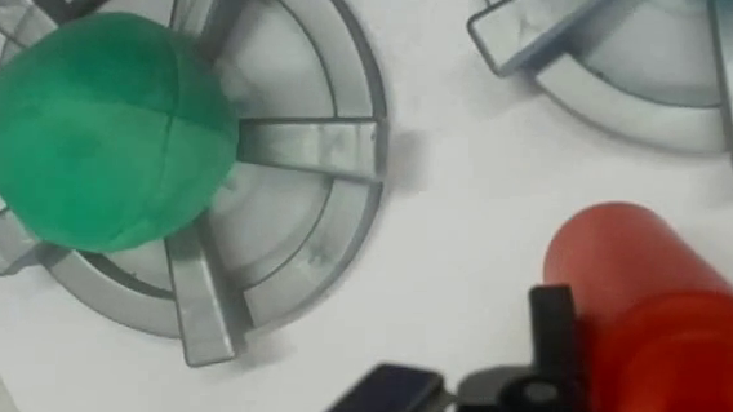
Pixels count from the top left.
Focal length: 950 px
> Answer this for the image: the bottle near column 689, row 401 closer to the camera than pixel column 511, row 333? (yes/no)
yes
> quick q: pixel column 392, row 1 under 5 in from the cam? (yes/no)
no
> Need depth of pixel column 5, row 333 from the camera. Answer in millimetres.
approximately 354 mm
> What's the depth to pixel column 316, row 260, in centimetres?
approximately 29.4 cm
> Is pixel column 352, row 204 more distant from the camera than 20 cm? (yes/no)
yes
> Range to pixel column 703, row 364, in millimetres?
approximately 136 mm
